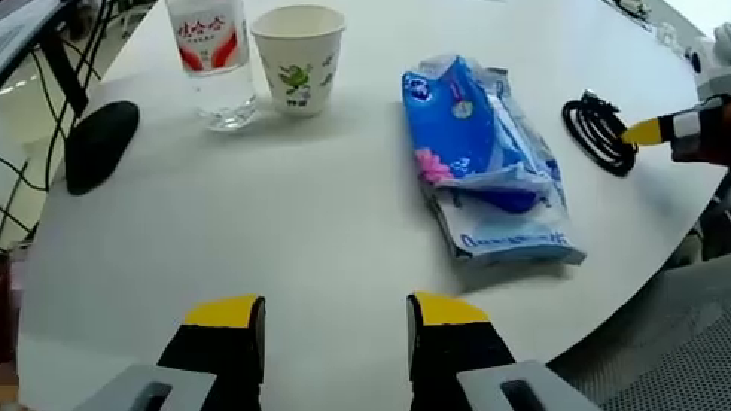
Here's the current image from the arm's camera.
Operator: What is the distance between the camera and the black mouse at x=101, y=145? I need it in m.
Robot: 0.218 m.
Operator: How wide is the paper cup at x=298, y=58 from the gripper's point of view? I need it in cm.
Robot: 6.2 cm.
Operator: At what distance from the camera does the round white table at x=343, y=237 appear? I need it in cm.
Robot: 19.5 cm.
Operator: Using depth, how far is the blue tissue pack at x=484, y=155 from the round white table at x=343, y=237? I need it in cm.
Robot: 11.1 cm.
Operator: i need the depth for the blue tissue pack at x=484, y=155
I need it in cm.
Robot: 20.0 cm.
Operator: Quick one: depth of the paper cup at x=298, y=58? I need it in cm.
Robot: 21.9 cm.
